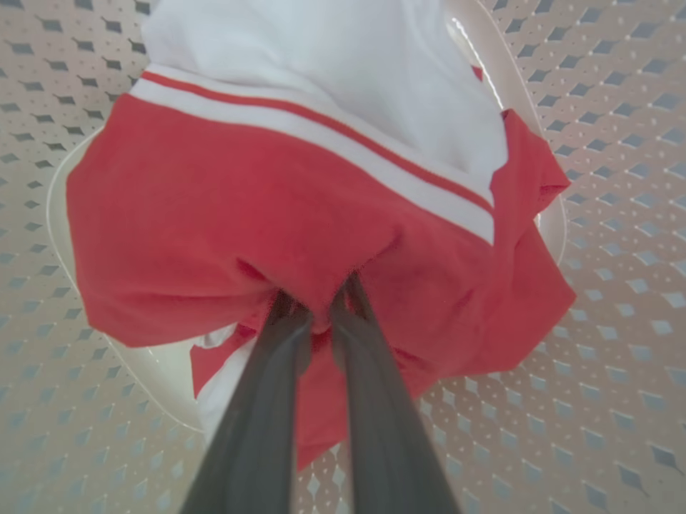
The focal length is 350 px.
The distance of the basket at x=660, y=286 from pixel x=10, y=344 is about 27 centimeters.
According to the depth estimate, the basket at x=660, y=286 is 14 centimeters from the camera.
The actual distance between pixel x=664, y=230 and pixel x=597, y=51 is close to 8 centimeters.
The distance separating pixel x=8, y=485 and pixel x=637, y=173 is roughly 28 centimeters.
